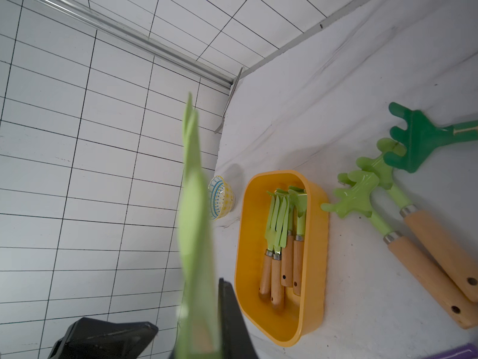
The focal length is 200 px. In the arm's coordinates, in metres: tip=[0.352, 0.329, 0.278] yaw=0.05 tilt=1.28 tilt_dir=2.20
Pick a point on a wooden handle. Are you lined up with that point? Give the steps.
Wooden handle: pixel (425, 277)
Going straight down, the gripper lands at: (432, 292)
Offset right in the image ≈ 0.000 m
Offset up in the image ≈ 0.013 m
Image right, in the arm's axes = (cos(yaw), sin(yaw)) = (cos(0.05), sin(0.05)) = (0.999, 0.050)
Image up, in the arm's axes = (-sin(yaw), cos(yaw)) = (-0.050, 0.999)
Move = offset right · image right + offset up · image up = 0.000 · (0.999, 0.050) + 0.013 · (-0.050, 0.999) = (-0.001, 0.013) m
Target = tip + move = (0.352, 0.329) + (-0.001, 0.013) = (0.351, 0.342) m
Distance to move = √((-0.001)² + 0.013²) = 0.013 m
Lined up (within 0.02 m)? 0.013 < 0.02, so yes
